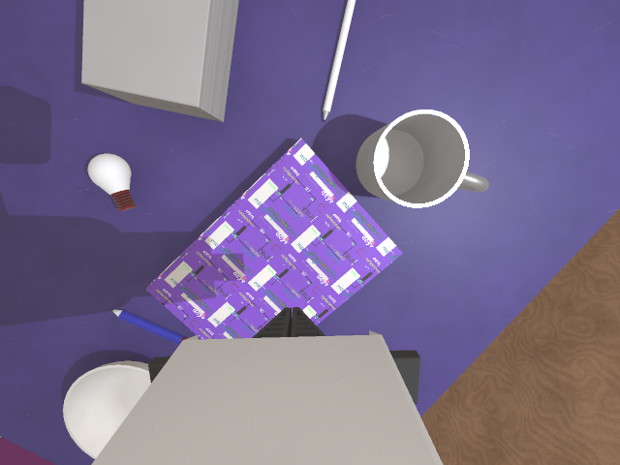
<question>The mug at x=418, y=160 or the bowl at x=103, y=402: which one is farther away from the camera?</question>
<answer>bowl</answer>
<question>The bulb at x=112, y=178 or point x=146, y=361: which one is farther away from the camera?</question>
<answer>point x=146, y=361</answer>
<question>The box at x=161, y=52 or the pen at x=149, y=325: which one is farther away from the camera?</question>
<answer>pen</answer>
